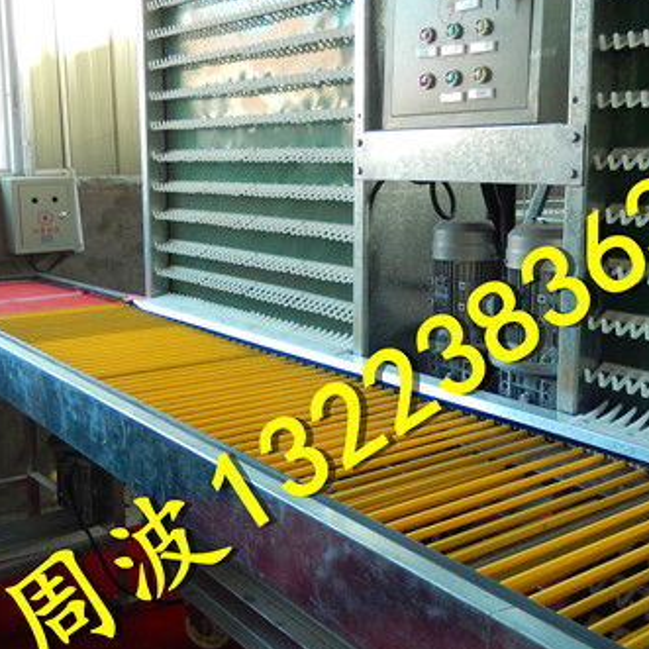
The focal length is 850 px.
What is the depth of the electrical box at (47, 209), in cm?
297.0
